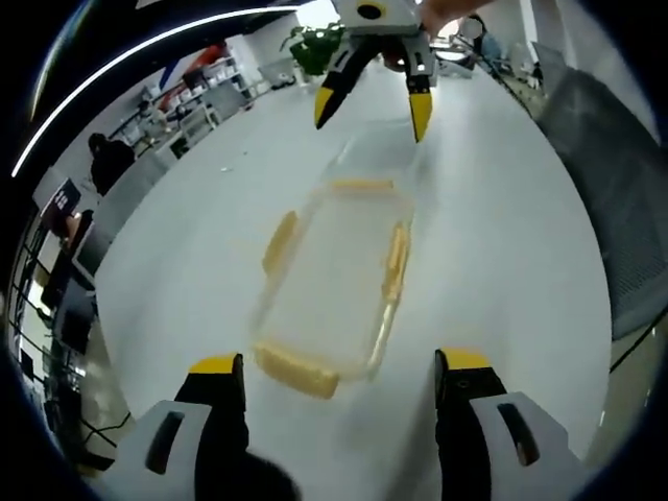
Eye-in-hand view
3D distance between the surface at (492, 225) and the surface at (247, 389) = 0.248 m
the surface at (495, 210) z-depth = 0.173 m
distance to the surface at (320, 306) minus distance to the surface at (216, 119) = -2.065 m
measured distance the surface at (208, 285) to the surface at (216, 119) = 3.082 m
